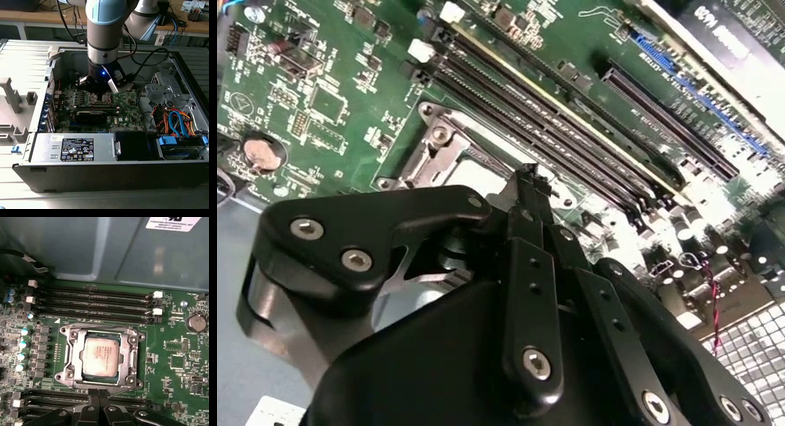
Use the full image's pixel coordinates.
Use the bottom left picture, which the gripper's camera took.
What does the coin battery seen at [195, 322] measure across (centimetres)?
approx. 2.5 cm
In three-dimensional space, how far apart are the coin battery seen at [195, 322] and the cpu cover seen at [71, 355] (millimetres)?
approx. 154 mm
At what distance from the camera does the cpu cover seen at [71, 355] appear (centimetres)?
approx. 20.0 cm
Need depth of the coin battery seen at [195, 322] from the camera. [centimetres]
approx. 20.6 cm
